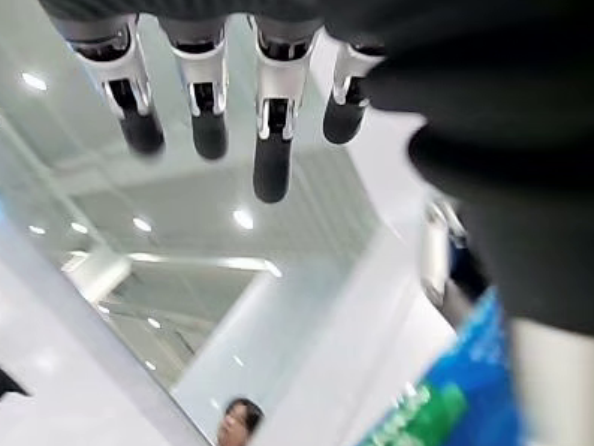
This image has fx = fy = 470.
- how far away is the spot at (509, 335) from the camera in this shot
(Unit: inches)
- 4.0 inches
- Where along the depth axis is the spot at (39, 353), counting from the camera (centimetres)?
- 52.7 centimetres
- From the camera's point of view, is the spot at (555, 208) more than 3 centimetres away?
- yes
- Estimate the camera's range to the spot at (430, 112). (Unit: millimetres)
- 64 millimetres
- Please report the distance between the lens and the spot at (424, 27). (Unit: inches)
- 2.2 inches
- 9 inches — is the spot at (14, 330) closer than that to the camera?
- no
